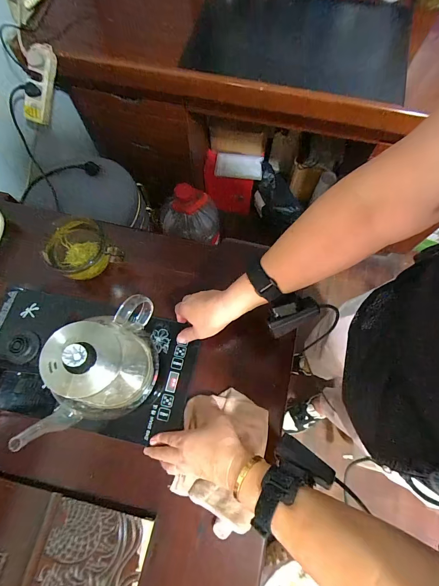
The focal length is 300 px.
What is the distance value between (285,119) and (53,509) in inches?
35.94

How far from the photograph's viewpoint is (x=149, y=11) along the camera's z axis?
3.060 feet

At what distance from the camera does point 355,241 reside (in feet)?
1.030

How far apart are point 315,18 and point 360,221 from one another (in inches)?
34.04

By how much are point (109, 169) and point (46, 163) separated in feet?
1.004

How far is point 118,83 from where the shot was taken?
801mm

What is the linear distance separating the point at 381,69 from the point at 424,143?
107.8 cm

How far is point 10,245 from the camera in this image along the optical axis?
589 millimetres

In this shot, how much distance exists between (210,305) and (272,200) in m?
0.952

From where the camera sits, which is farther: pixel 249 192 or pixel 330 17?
pixel 249 192

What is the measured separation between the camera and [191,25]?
94.6 centimetres

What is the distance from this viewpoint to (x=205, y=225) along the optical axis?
1112 millimetres

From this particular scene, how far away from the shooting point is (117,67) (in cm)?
73.4

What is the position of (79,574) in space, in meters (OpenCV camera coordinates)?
(-0.188, 0.378, 0.400)

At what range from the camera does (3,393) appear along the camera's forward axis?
482mm

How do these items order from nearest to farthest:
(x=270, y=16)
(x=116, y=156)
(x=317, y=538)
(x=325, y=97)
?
(x=317, y=538) < (x=325, y=97) < (x=270, y=16) < (x=116, y=156)

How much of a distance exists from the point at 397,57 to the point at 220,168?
0.671 m

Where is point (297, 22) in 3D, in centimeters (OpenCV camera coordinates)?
(22.3, -77.4, 85.2)

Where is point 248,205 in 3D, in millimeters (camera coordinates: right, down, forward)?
(129, -389, 1332)

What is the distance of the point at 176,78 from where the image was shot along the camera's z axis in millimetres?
709

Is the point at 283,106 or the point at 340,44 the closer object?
the point at 283,106

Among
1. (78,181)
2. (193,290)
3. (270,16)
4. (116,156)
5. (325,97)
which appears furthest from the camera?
(116,156)
